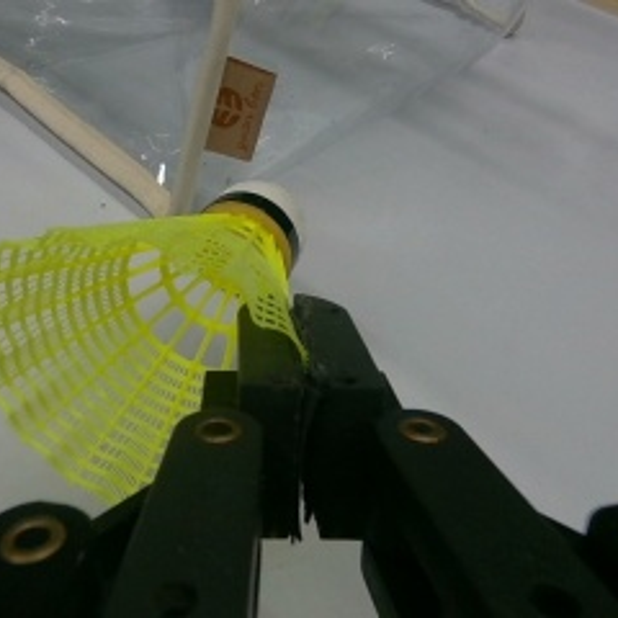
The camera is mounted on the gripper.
Q: What's the end-to-end length of the small tag @ (248, 83)?
A: 29 mm
Q: Grasp planning: width of the small tag @ (248, 83)?
A: 16 mm
